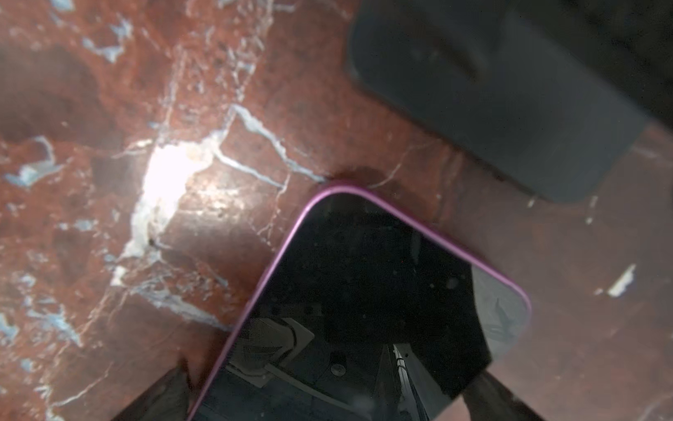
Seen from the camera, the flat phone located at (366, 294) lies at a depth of 79 millimetres.
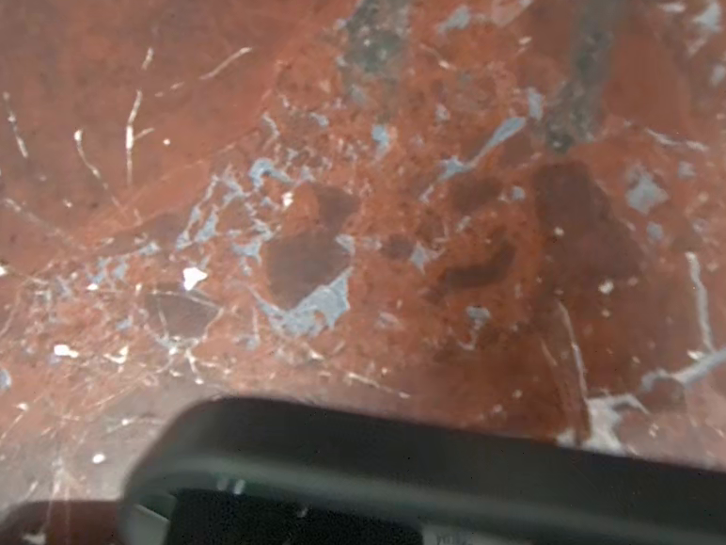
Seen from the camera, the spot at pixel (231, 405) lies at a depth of 58 millimetres.
